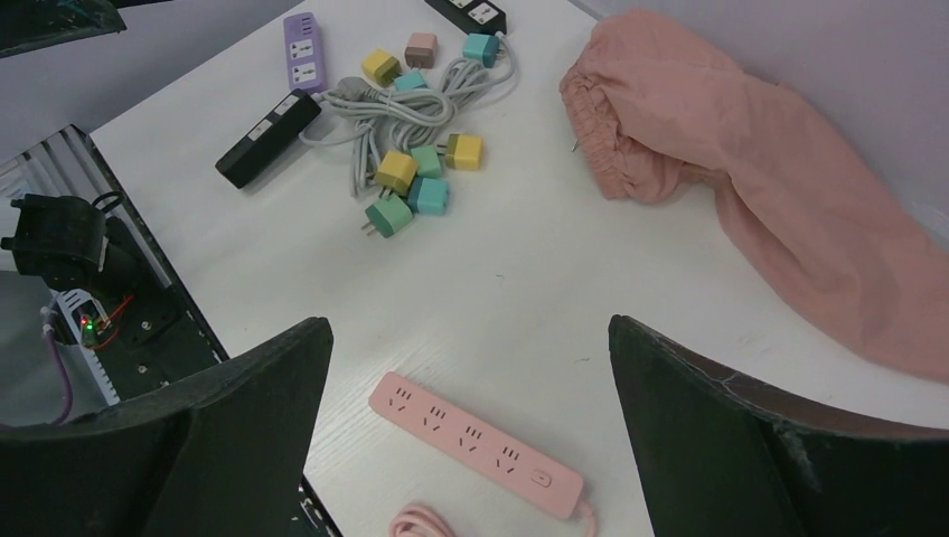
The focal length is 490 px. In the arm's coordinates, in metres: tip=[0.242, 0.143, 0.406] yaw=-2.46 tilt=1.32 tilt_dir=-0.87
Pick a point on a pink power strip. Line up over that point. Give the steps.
Pink power strip: at (508, 461)
Where the gripper would land: (500, 440)
Gap right in the image ≈ 0.008 m
Gap up in the image ≈ -0.021 m
Image right, in the arm's axes = (cos(yaw), sin(yaw)) = (cos(-2.46), sin(-2.46)) = (-0.777, -0.630)
Image up, in the arm's axes = (-sin(yaw), cos(yaw)) = (0.630, -0.777)
Move = gap right * image right + gap up * image up = 0.008 * (-0.777, -0.630) + (-0.021) * (0.630, -0.777) = (-0.019, 0.011) m
New position = tip + move = (0.242, 0.143) + (-0.019, 0.011) = (0.223, 0.154) m
Distance to move = sqrt((-0.019)^2 + 0.011^2) = 0.022 m
Lined up before moving (within 0.02 m)? 0.022 >= 0.02, so no
